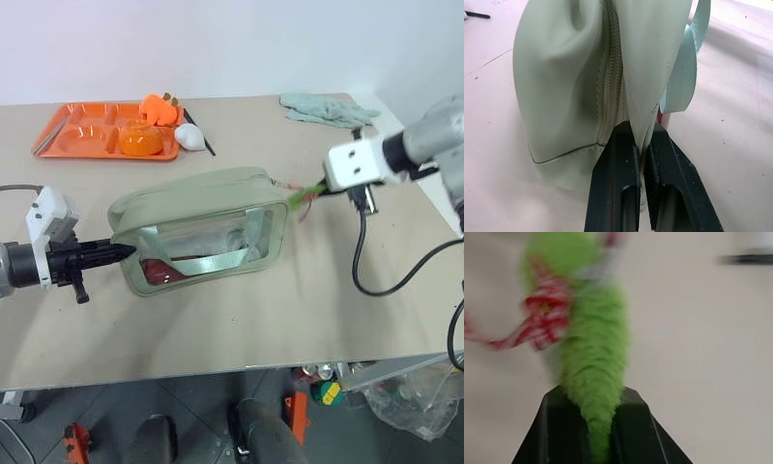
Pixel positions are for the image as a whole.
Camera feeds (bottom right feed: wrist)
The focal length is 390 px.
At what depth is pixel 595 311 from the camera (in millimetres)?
80

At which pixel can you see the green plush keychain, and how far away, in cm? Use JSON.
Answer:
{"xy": [587, 348], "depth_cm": 7.7}

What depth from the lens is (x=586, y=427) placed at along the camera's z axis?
7.0 cm

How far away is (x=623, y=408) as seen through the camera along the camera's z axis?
75 mm

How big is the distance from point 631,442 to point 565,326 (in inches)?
1.07

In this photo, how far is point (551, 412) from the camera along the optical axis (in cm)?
7.2

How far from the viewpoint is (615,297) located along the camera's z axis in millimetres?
83

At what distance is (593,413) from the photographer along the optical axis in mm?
72

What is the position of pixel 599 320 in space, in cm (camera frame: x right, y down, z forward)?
(-0.4, -0.6, 8.0)

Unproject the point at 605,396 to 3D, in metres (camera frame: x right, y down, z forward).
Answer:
(-0.003, 0.009, 0.074)

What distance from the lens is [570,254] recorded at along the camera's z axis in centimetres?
8.7

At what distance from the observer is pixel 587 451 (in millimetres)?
66

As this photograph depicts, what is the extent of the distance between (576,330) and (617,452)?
0.03m
